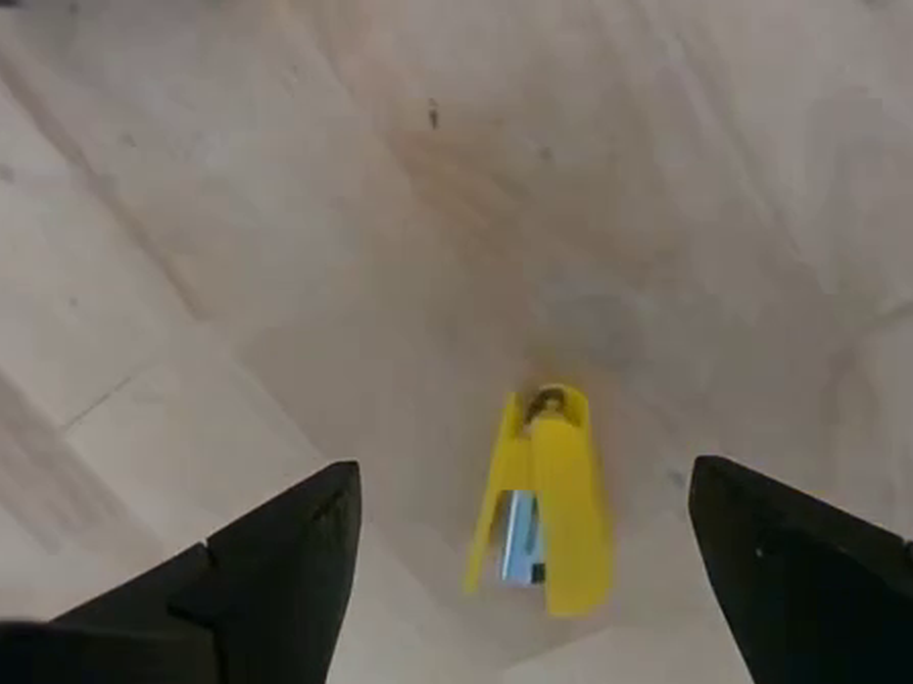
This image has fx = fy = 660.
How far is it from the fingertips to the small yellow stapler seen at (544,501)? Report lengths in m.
0.005 m
